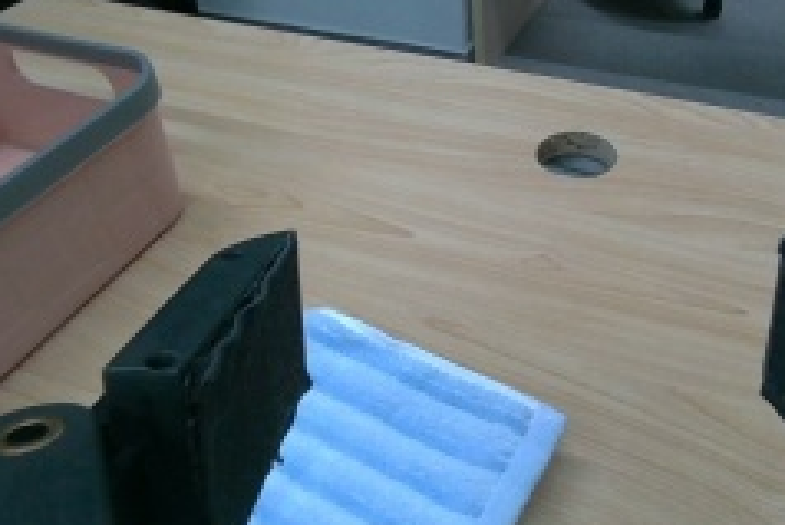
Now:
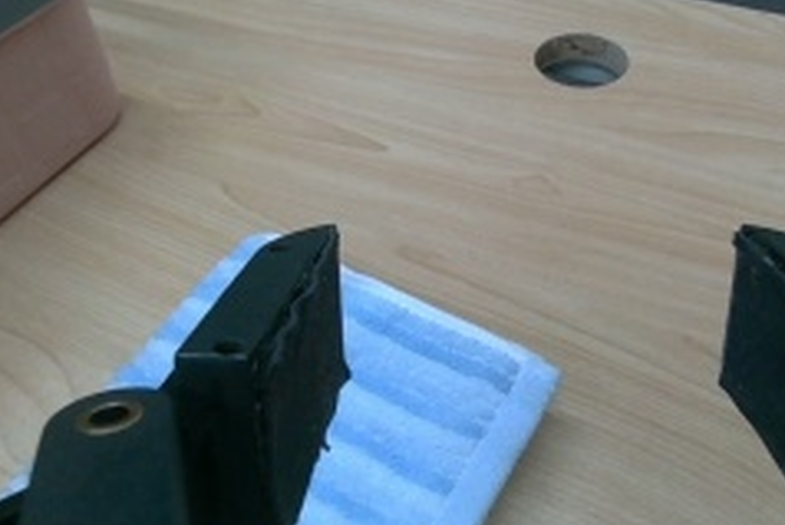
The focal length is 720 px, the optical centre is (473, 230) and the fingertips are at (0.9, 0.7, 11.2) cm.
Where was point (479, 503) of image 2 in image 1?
out of view
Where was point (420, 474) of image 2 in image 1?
[455, 502]
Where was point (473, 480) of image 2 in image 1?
[498, 506]
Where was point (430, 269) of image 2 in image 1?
[454, 336]
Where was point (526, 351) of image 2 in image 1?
[537, 401]
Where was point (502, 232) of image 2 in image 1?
[513, 304]
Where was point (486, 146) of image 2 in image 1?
[497, 231]
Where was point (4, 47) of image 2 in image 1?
[103, 159]
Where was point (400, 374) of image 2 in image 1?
[434, 422]
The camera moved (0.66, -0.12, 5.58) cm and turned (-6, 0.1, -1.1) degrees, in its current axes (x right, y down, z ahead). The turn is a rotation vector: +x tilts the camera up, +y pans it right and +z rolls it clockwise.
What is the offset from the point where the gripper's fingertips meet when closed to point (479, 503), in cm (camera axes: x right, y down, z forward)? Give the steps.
Match in image 1: out of view, so can't triangulate
Depth ≈ 19.8 cm
Right of the camera = (x - centre x) * depth / focal length = (479 - 473) * 19.8 / 720 = 0.2 cm
Down from the camera = (y - centre y) * depth / focal length = (503 - 230) * 19.8 / 720 = 7.5 cm
Offset = (right, down, depth) - fingertips = (0.2, 7.5, 19.8) - (0.9, 0.7, 11.2) = (-0.7, 6.8, 8.6) cm
Between the fingers? no
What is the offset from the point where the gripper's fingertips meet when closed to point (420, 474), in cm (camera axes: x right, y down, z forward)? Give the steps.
Match in image 1: (455, 502)
Lens distortion: small
Without the rotation = (455, 502) rotated by (6, -0.1, 1.1) degrees = (450, 418)
Parallax in y = 418 - 474 = -56 px
Pixels from centre = 418 - 230 = 188 px
Depth = (focal length * move down - pixels from centre * move ahead) / parallax = (720 * (-0.12) - 188 * 5.58) / (-56) = (-86.4 - 1049.04) / (-56) = -1135.44 / (-56) = 20.3 cm
Right of the camera = (x - centre x) * depth / focal length = (420 - 473) * 20.3 / 720 = -1.5 cm
Down from the camera = (y - centre y) * depth / focal length = (474 - 230) * 20.3 / 720 = 6.9 cm
Offset = (right, down, depth) - fingertips = (-1.5, 6.9, 20.3) - (0.9, 0.7, 11.2) = (-2.4, 6.2, 9.1) cm
Between the fingers? no
